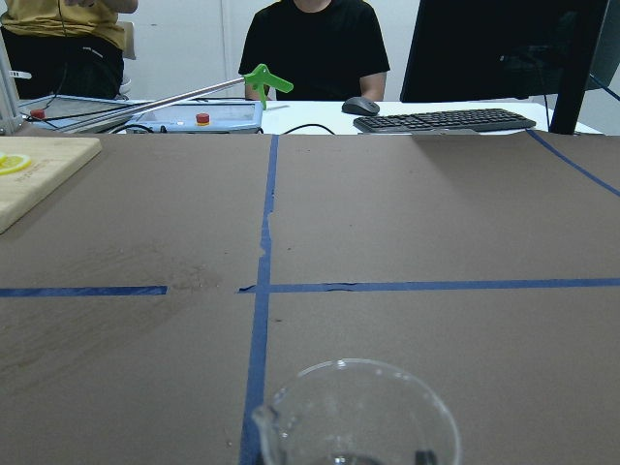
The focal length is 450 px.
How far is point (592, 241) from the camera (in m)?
0.414
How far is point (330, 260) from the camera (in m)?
0.376
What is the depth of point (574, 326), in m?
0.308
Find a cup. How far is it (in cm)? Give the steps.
Pixel: (350, 411)
Endpoints: (254, 411), (448, 411)
Apparent span = 448 − 254 = 194 px
True span ≈ 10.3 cm
Distance from the camera = focal length × true span ÷ apparent span = 450 × 10.3 ÷ 194 = 23.9 cm
